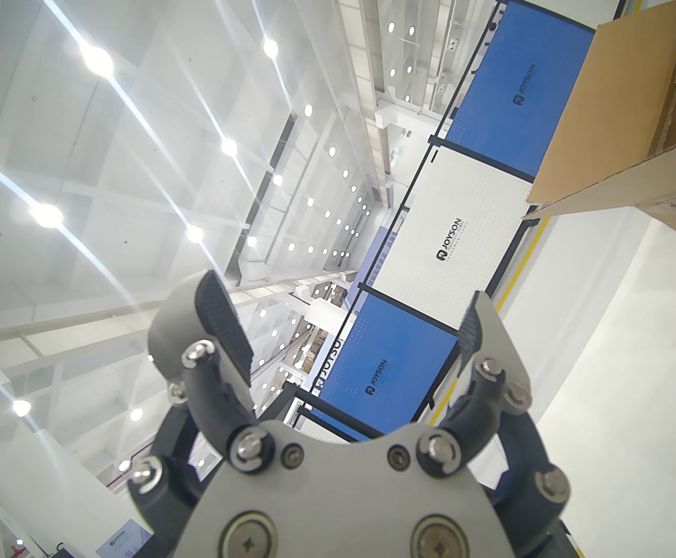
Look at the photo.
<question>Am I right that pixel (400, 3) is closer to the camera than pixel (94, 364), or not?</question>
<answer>no</answer>
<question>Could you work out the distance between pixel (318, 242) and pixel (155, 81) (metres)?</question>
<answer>8.80</answer>
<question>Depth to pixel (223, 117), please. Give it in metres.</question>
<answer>6.39</answer>
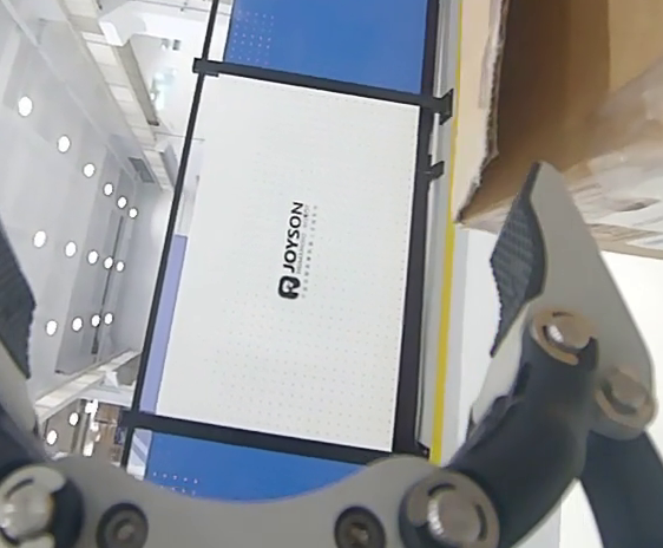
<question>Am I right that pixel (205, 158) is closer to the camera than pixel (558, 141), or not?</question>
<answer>no</answer>
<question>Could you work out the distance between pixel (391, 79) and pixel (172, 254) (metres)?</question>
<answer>1.24</answer>
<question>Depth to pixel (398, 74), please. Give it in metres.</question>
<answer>2.51</answer>
